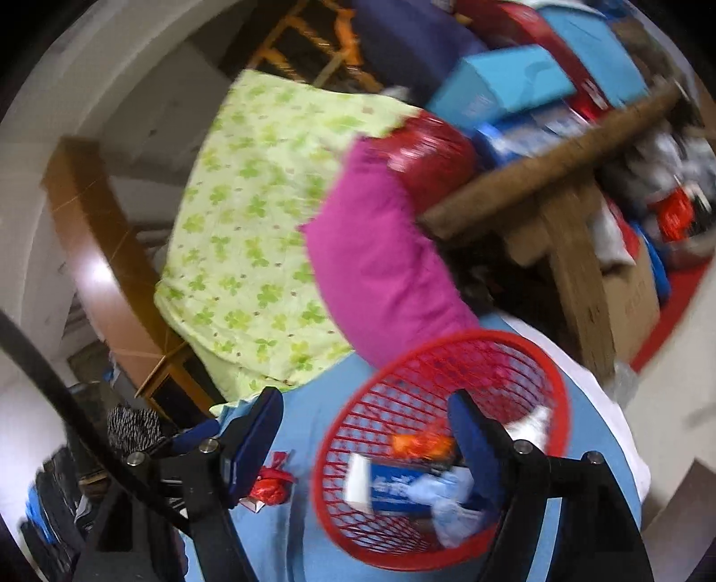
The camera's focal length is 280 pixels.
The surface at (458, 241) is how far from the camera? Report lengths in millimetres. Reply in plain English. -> The surface at (458, 241) lies at roughly 353 millimetres from the camera.
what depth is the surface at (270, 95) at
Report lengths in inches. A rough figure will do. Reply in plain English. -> Measured from the camera, the surface at (270, 95) is 33 inches away.
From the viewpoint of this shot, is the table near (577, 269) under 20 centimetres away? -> no
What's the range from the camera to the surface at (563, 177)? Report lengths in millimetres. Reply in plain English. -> The estimated depth of the surface at (563, 177) from the camera is 329 millimetres.
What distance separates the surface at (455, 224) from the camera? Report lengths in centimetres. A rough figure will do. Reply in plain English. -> From where the picture was taken, the surface at (455, 224) is about 33 centimetres away.
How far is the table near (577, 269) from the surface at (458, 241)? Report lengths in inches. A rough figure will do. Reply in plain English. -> In the real scene, the table near (577, 269) and the surface at (458, 241) are separated by 10 inches, point to point.
